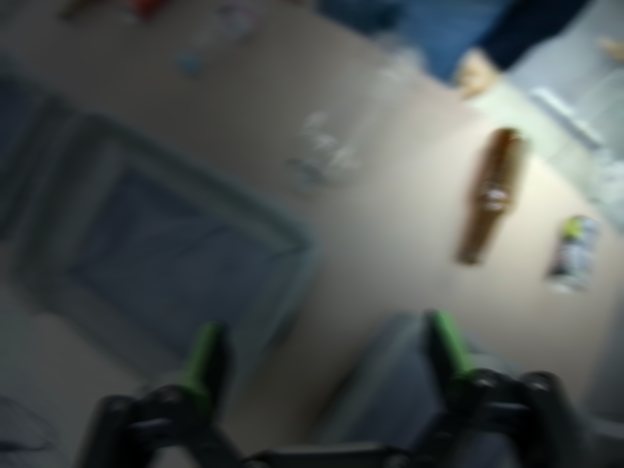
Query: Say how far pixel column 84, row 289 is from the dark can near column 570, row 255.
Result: About 0.608 m.
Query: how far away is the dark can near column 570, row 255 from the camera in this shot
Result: About 0.389 m.
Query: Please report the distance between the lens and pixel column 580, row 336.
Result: About 0.404 m.
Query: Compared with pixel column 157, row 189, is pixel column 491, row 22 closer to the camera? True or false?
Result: False.
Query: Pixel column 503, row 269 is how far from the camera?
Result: About 0.415 m.
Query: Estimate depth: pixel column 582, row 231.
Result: About 0.392 m.
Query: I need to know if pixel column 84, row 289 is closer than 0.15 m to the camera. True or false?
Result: False.
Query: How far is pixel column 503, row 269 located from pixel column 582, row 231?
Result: About 0.132 m.
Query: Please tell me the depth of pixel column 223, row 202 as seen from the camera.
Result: About 0.368 m.
